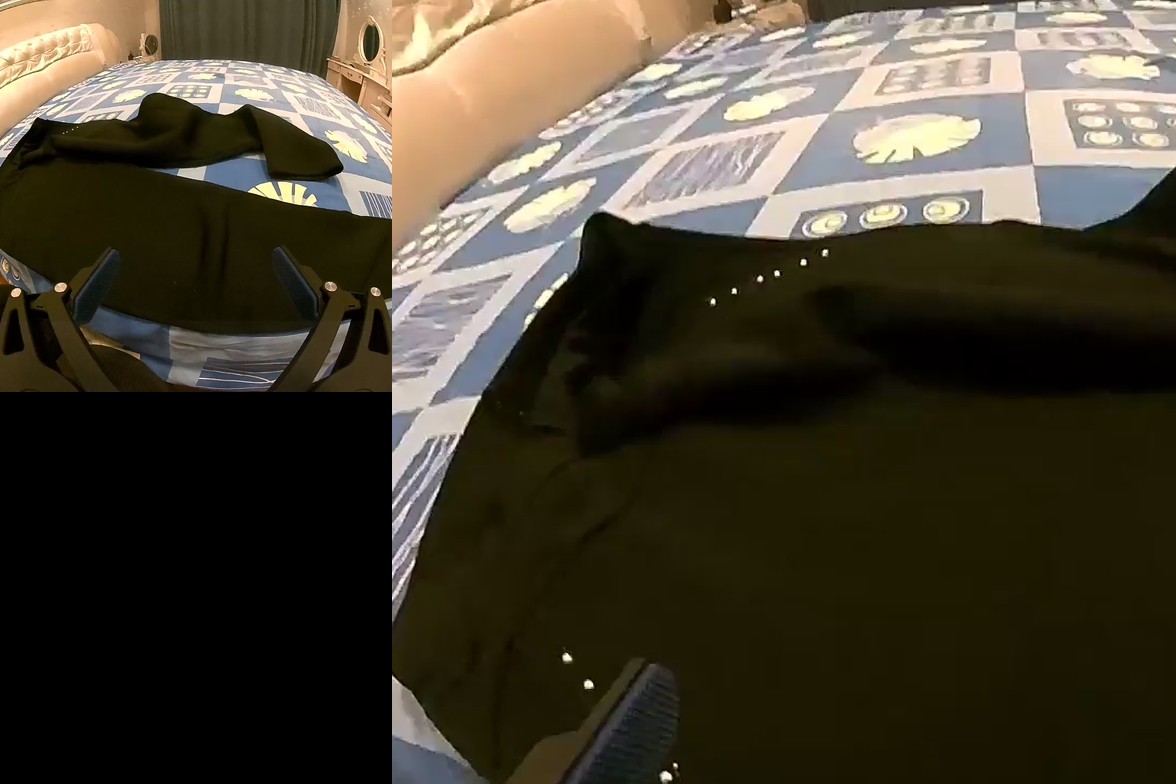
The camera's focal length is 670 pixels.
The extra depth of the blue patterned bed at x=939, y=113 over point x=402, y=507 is 29 cm.
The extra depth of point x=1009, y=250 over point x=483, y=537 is 8 cm.
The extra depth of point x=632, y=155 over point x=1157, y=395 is 59 cm.
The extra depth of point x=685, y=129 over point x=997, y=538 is 66 cm.
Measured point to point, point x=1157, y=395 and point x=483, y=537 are 32 cm apart.
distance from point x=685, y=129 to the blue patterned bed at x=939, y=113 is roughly 38 cm
